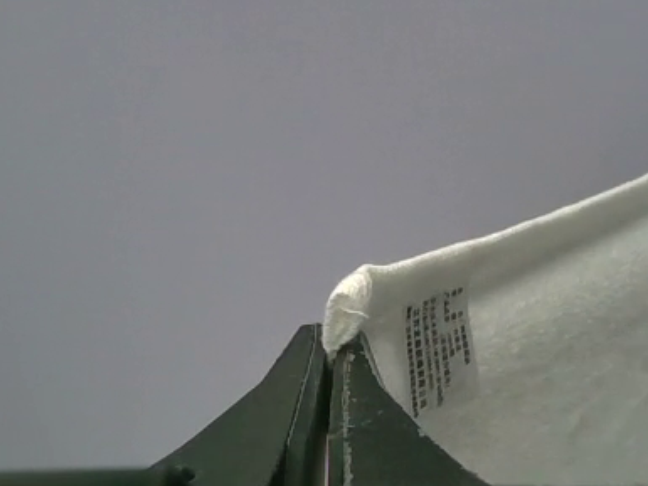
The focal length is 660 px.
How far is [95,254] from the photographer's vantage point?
0.563 m

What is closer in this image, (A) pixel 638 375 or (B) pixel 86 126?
(A) pixel 638 375

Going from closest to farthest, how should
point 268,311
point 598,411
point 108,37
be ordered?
point 598,411, point 108,37, point 268,311

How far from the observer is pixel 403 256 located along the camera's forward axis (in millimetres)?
710

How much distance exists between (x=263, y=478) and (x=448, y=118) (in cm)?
62.7

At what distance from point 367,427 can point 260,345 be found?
1.948ft

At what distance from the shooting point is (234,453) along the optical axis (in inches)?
3.17

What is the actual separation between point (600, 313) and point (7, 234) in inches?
18.42

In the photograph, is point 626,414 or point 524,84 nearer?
point 626,414

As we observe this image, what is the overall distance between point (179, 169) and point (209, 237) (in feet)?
0.239

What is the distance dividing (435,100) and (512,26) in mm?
113

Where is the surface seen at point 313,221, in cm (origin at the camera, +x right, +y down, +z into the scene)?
(-0.9, -2.1, 64.2)

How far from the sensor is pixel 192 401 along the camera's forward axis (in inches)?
26.11

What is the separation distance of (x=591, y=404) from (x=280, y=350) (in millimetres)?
502

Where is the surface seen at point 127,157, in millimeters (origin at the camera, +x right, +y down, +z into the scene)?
(-158, -69, 539)

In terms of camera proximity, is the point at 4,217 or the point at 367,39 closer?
the point at 4,217

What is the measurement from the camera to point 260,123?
577 millimetres

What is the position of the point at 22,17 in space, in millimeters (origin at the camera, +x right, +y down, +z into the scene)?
(-209, -157, 466)

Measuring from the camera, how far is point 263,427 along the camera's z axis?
0.293ft

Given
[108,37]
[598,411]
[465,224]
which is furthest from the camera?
[465,224]

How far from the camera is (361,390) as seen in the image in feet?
0.340

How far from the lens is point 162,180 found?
560 mm

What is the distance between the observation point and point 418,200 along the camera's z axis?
69.0cm
